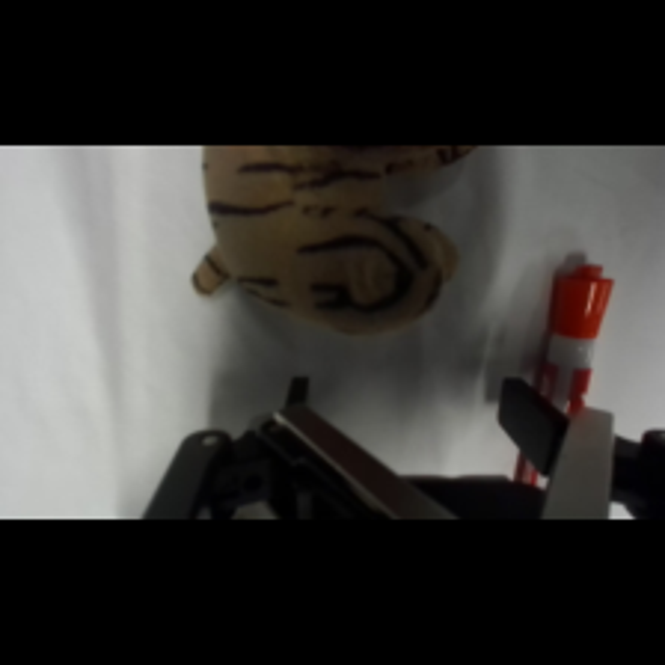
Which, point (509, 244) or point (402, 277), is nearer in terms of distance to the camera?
point (402, 277)

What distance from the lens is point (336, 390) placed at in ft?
0.537

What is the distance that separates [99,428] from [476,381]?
0.174m

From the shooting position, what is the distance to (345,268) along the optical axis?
0.079 meters

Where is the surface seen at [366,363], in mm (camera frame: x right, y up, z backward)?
(15, -12, -160)

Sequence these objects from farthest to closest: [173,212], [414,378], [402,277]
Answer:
[414,378] → [173,212] → [402,277]

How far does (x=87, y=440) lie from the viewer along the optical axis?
0.546 feet

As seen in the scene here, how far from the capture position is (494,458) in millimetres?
176

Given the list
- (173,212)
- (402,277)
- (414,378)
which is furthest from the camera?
(414,378)

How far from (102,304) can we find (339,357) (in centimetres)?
10.2

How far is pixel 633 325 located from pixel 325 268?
6.12 inches

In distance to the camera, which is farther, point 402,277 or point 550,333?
point 550,333

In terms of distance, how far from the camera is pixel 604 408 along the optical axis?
0.170 m

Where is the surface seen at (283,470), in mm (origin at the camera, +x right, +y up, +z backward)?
(-14, -37, -99)

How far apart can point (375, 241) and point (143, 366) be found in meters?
0.127

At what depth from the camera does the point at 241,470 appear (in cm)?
9.9

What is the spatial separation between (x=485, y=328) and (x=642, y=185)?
0.266ft

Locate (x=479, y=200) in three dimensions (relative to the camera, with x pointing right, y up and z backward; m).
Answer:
(0.058, 0.054, -0.143)

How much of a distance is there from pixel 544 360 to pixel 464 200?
80 millimetres

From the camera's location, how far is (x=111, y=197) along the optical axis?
0.138 m

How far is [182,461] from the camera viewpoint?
91 millimetres

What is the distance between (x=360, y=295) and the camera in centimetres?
7.9

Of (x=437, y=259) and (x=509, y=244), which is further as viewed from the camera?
(x=509, y=244)
